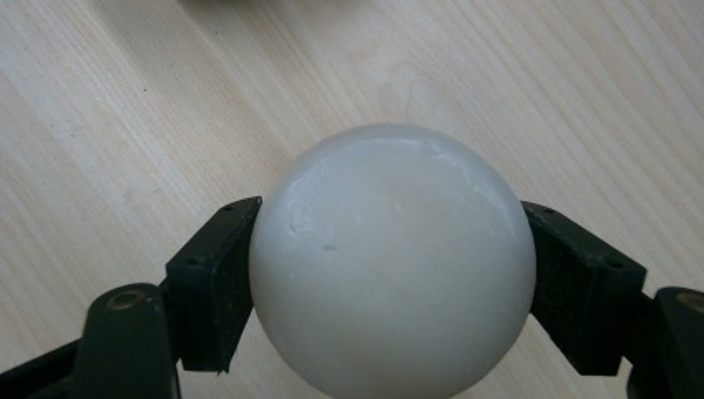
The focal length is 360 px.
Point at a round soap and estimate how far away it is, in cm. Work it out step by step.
Position in the image: (392, 251)
Edge pixels: (251, 261), (533, 261)
Apparent size = 533 - 251 = 282 px
Physical size ≈ 6.2 cm
Depth = focal length * physical size / apparent size = 360 * 6.2 / 282 = 7.9 cm
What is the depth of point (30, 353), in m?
0.161
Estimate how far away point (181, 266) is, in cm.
6.5
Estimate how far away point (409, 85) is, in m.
0.174
